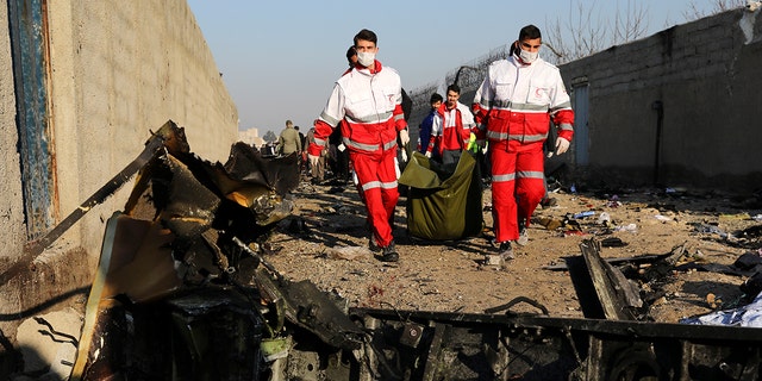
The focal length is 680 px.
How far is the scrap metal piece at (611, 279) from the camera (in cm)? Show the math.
Edges: (593, 239), (625, 320)
Physical size ~ 37.2 cm
Size in the image = sqrt((625 - 593)**2 + (320 - 239)**2) = 87 px
Distance = focal length * physical size / size in the image = 680 * 37.2 / 87 = 290.8 cm
